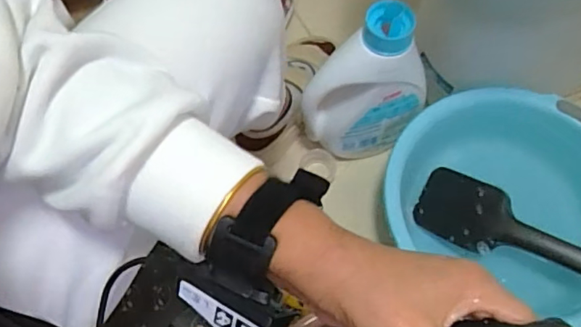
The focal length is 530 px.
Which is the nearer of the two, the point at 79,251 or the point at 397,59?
the point at 79,251

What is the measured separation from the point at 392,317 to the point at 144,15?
25.8 centimetres

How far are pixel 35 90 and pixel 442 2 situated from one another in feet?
2.32

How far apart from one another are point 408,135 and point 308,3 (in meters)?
0.36

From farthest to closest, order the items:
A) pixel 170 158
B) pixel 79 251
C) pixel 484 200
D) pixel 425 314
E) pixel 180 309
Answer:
pixel 484 200 > pixel 180 309 > pixel 79 251 > pixel 170 158 > pixel 425 314

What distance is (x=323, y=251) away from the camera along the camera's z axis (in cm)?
27.3

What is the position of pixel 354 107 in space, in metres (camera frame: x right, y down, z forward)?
(0.082, -0.072, 0.672)

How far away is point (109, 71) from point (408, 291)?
203 millimetres

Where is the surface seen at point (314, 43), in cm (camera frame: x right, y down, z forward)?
(3.8, -19.2, 83.3)

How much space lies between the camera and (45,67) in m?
0.27

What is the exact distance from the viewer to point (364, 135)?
0.72 metres

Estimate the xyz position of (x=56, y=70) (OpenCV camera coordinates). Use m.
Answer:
(-0.122, -0.049, 0.275)

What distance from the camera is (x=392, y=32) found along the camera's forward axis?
59.7 centimetres

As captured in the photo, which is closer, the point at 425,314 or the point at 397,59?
the point at 425,314

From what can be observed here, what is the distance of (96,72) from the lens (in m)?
0.30

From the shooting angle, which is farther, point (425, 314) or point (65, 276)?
point (65, 276)

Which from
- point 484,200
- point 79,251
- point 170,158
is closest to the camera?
point 170,158

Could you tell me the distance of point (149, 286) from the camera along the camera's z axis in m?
0.60

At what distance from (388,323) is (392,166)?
0.46 metres

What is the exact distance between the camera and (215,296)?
308 mm

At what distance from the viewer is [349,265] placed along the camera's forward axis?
269 millimetres

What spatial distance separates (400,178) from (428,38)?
0.31m

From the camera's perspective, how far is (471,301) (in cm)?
26.5
